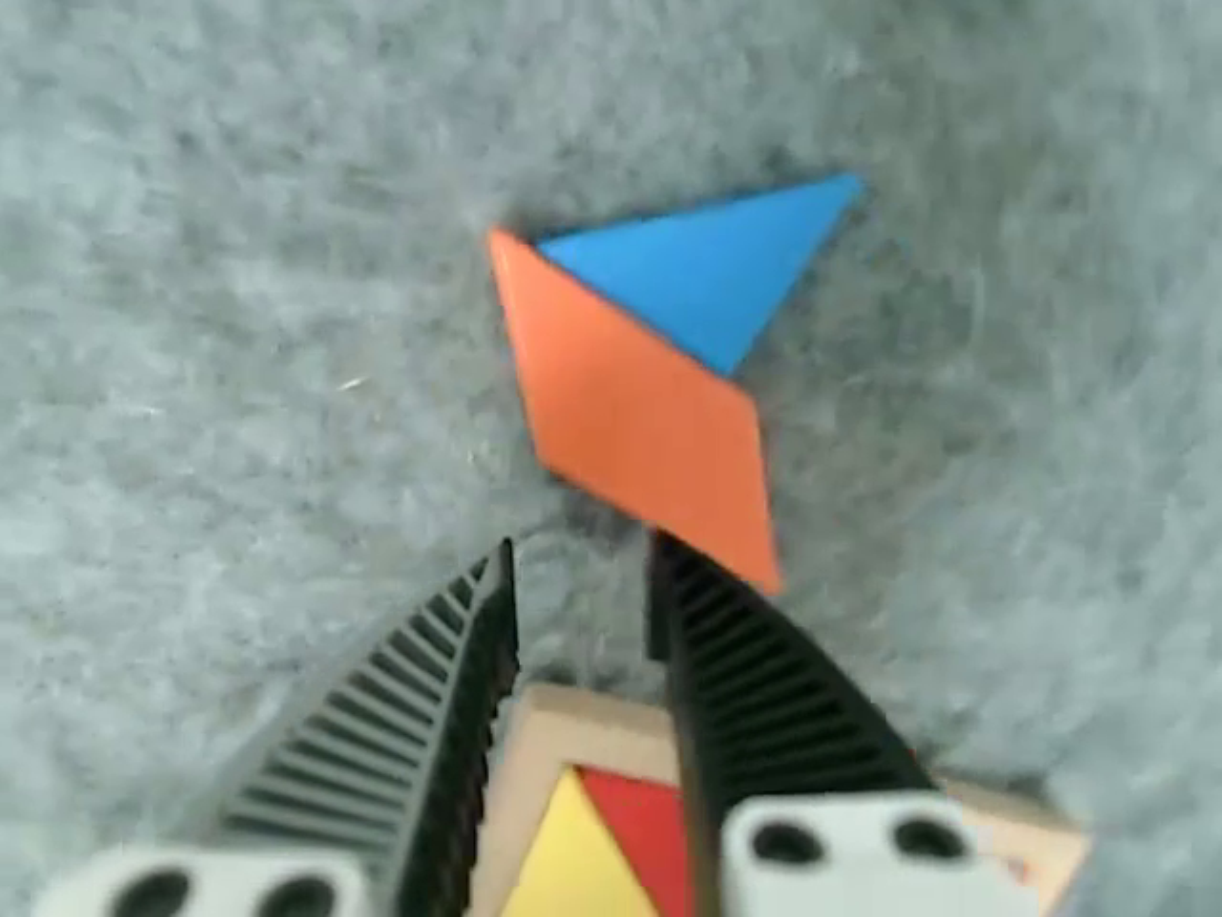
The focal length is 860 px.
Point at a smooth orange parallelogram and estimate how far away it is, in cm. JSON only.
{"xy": [631, 419], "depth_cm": 13.7}
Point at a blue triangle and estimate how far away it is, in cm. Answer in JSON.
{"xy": [701, 276], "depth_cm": 13.4}
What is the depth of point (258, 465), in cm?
13.6
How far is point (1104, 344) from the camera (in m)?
0.150
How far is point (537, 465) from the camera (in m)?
0.143
